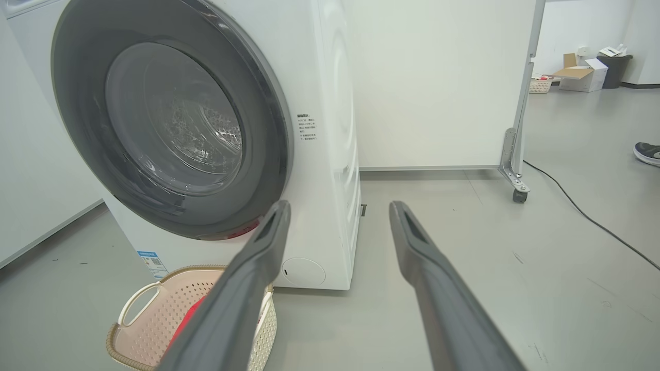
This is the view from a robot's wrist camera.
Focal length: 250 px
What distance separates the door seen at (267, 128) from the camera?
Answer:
41.3 cm
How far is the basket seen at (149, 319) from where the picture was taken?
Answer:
54.8 cm
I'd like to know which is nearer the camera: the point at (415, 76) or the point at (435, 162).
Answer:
The point at (415, 76)
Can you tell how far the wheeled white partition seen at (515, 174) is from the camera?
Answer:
100.5 cm
